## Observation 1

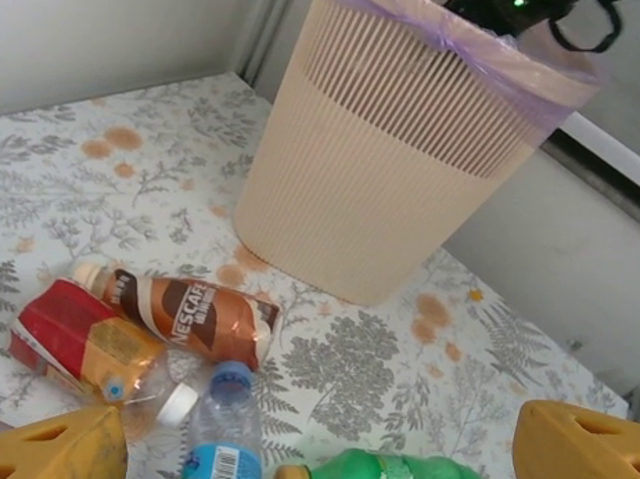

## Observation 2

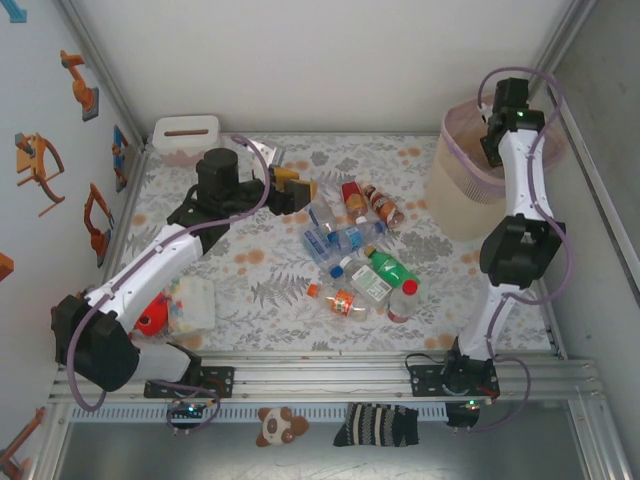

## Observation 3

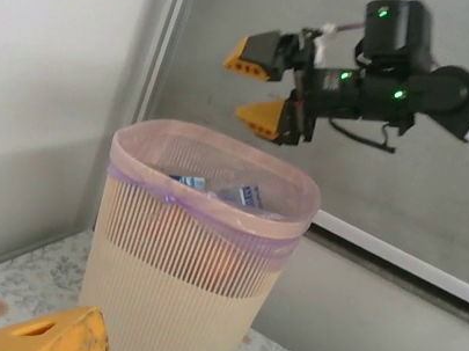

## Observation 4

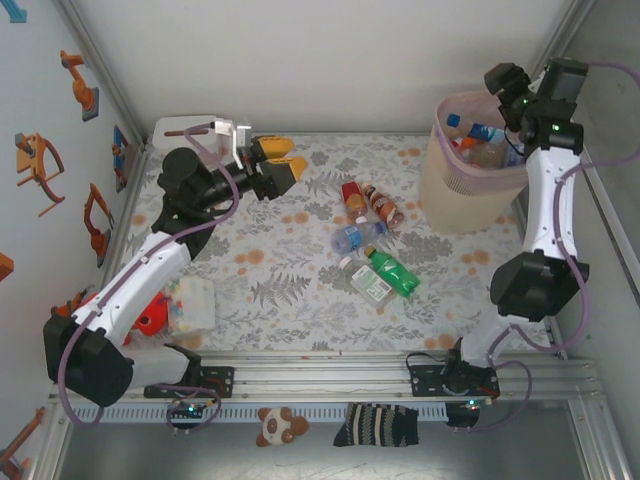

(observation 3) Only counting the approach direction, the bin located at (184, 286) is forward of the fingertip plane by 310 mm.
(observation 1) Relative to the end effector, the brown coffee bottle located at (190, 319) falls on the left.
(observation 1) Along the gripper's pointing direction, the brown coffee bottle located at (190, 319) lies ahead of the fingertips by 274 mm.
